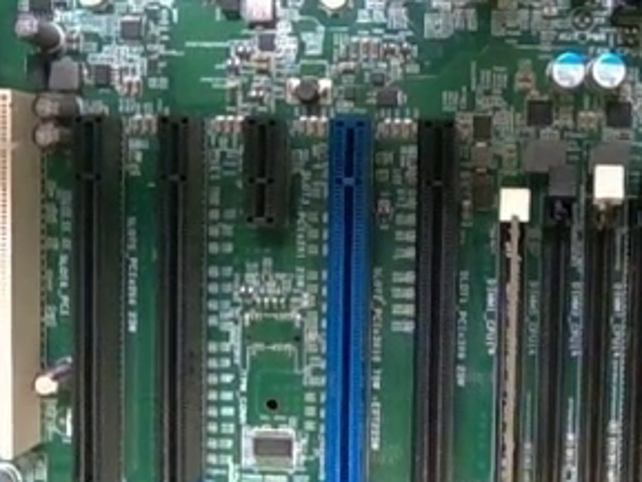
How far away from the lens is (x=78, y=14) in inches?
8.79

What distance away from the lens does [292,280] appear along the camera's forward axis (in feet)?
0.71

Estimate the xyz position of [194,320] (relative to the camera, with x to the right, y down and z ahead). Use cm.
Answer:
(-3.0, 1.9, 22.0)

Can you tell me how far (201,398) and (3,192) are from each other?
2.62 inches

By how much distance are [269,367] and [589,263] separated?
8.2 cm

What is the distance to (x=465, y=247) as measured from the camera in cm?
20.8

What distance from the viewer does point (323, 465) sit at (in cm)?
21.7

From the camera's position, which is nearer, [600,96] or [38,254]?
[600,96]

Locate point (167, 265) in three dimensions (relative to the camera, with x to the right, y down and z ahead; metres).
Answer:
(-0.036, 0.006, 0.216)

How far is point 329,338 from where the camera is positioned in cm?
20.7

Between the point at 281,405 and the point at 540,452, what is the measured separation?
0.06 m

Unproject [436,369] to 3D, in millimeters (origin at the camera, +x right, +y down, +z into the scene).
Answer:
(28, 31, 206)

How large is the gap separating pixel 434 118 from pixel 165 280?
0.07 meters

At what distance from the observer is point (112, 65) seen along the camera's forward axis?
22.2cm

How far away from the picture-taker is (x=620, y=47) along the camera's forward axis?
0.20 metres

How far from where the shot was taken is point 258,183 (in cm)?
20.7

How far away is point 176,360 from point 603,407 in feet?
0.34

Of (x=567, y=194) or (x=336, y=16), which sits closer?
(x=567, y=194)

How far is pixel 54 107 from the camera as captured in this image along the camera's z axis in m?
0.21
